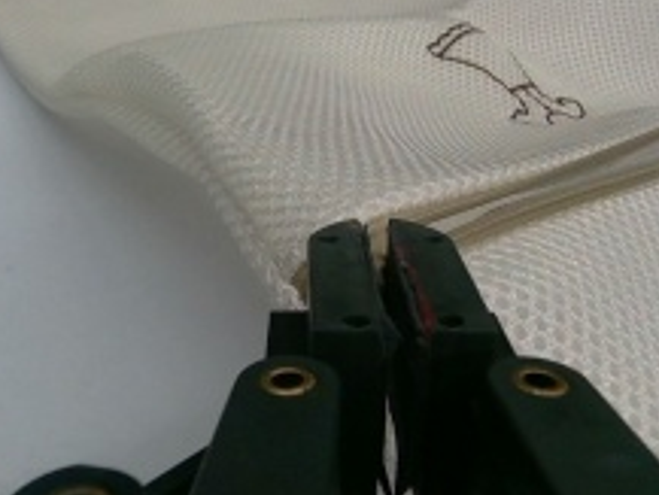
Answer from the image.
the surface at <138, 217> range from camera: 26.9 centimetres
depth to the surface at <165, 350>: 22.8 centimetres
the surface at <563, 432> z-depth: 6.5 centimetres
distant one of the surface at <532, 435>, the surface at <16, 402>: the surface at <16, 402>
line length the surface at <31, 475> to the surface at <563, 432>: 17.3 centimetres
